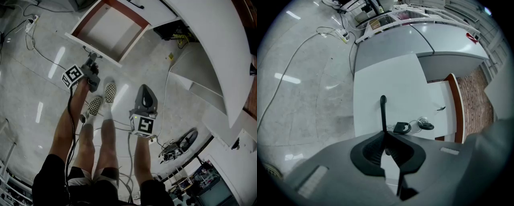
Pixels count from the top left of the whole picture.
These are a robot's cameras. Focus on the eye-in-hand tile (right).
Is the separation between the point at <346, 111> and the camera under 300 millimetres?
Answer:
No.
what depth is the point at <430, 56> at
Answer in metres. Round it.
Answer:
About 0.33 metres from the camera.
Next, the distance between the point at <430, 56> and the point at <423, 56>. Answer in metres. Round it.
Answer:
Estimated: 0.07 metres.
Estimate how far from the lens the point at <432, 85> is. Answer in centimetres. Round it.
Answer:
Roughly 30 centimetres.
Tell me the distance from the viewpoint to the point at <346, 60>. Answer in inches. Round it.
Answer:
18 inches from the camera.
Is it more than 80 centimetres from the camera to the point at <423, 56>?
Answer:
No.
